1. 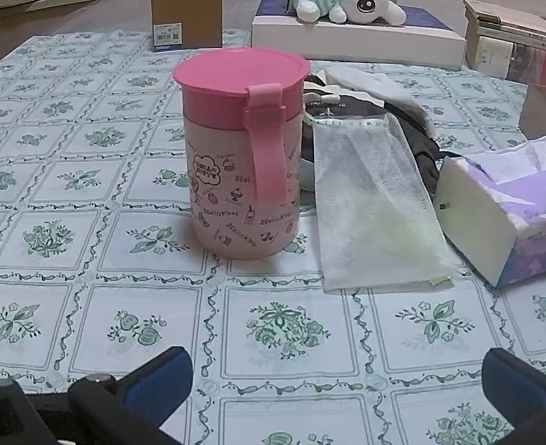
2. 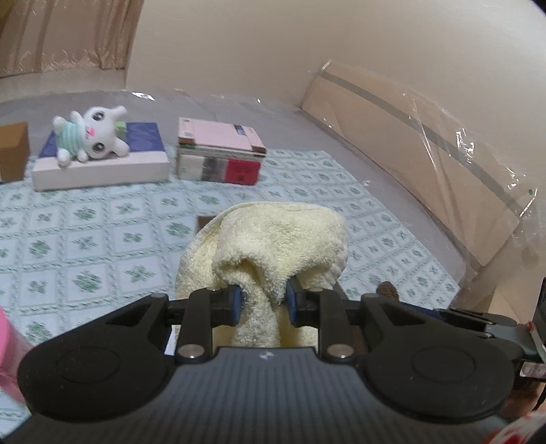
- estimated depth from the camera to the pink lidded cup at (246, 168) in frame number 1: 0.285m.
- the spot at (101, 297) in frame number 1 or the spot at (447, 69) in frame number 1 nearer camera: The spot at (101, 297) in frame number 1.
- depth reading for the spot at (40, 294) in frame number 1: 0.295m.
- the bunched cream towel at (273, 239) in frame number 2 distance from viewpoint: 0.143m.
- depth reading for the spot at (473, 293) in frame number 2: 0.861m.
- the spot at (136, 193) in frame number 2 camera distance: 0.524m.
